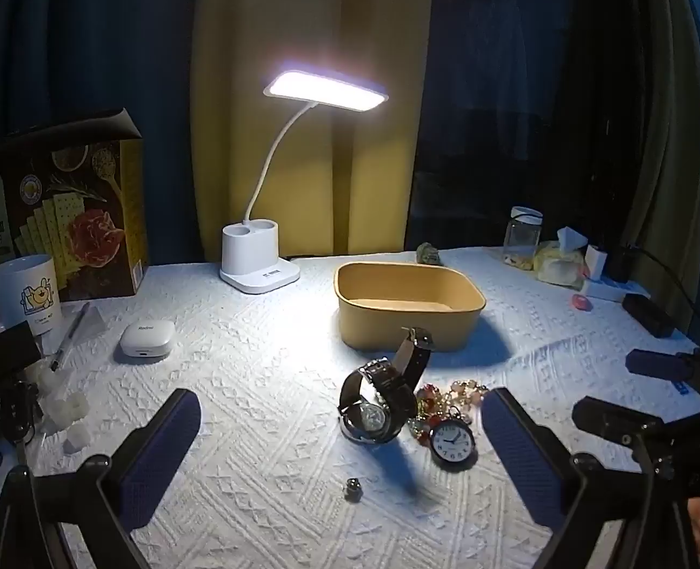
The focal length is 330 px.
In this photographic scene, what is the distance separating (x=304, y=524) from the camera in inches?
6.60

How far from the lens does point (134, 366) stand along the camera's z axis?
10.76 inches

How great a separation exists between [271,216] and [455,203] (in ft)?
1.848

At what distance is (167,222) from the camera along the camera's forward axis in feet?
1.616

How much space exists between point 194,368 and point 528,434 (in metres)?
0.295

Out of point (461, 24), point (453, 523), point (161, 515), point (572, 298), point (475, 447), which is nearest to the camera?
point (161, 515)

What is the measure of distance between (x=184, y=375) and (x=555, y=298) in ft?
1.819

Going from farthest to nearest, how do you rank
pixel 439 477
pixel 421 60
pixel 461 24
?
pixel 461 24, pixel 421 60, pixel 439 477

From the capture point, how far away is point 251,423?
0.241 m

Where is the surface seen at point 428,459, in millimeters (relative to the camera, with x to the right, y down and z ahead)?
(61, 133, 223)

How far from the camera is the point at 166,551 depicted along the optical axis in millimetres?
128

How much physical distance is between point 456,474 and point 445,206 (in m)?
0.757

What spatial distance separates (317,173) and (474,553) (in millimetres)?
526

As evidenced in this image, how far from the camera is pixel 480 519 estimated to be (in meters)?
0.173

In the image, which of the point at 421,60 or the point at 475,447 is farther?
the point at 421,60

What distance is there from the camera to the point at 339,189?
1.837 ft

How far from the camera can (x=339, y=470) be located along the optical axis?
211 millimetres

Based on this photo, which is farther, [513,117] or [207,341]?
[513,117]

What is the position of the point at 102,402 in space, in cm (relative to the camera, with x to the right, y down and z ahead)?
(-22.0, 10.3, 22.1)

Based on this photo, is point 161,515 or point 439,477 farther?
point 439,477

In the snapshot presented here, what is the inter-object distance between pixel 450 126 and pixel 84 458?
929mm

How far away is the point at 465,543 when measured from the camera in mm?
156

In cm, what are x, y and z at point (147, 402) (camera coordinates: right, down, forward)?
(-17.6, 10.1, 23.7)
